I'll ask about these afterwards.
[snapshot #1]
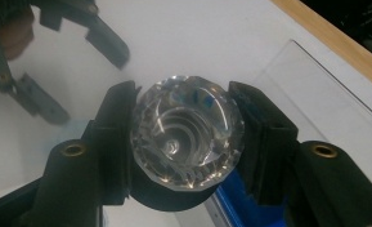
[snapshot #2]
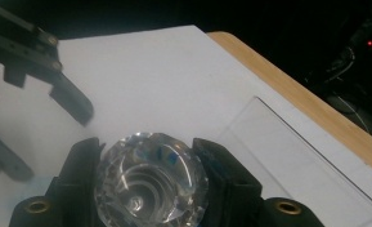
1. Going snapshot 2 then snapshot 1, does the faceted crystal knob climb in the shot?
yes
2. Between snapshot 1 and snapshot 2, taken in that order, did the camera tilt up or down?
up
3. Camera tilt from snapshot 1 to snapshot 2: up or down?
up
